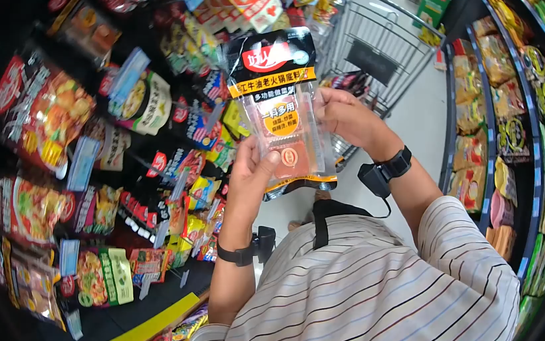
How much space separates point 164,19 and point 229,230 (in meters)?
0.484

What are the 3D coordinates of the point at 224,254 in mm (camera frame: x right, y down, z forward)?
(-80, 140, 316)

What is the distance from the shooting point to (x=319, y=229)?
405 millimetres

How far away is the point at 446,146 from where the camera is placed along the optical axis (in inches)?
48.72

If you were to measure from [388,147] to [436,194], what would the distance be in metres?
0.133

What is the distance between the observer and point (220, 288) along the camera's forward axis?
315 millimetres

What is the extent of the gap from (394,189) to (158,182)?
0.688m

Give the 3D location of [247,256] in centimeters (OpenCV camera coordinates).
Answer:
(-4.2, 14.8, 32.8)

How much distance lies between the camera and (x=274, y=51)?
259 mm

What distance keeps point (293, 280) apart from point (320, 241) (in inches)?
5.33

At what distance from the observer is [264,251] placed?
356 mm

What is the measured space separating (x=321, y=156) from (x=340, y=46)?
0.943 m

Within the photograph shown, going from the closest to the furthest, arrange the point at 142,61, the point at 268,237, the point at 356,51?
the point at 142,61, the point at 268,237, the point at 356,51

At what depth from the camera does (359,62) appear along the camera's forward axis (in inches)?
36.56

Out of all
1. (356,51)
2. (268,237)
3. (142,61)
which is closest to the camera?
(142,61)

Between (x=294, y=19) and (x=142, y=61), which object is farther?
(x=294, y=19)

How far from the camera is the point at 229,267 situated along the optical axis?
1.035ft

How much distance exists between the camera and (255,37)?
0.251 m

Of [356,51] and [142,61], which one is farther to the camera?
[356,51]

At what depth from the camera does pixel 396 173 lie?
0.295 m

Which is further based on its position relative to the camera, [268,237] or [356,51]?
[356,51]

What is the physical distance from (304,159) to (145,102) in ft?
1.428

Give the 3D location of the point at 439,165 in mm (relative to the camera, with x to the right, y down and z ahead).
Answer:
(1595, -16, 1472)
